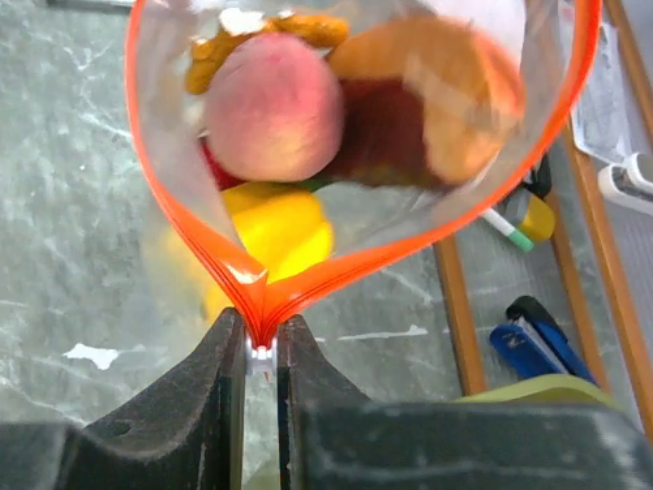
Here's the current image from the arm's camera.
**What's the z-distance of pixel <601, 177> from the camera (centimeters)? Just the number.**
48.8

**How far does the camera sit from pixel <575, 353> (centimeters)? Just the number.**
57.5

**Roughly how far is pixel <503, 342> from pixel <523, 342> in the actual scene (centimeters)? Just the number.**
1.8

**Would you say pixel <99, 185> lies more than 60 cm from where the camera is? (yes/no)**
No

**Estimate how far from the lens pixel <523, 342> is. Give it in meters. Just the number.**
0.543

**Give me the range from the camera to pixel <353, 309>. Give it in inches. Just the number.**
20.5

